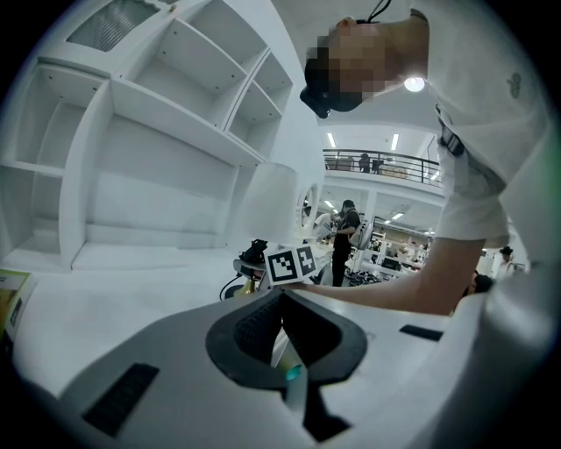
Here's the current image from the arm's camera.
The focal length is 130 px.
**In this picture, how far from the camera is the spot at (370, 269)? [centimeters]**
approx. 352.3 cm

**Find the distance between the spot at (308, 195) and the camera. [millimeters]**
approx. 1853 mm

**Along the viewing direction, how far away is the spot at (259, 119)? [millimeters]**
approx. 693 mm

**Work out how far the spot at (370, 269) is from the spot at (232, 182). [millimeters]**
approx. 4445 mm

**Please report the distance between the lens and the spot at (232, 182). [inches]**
approx. 30.4 in

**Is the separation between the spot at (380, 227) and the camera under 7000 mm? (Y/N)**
Y

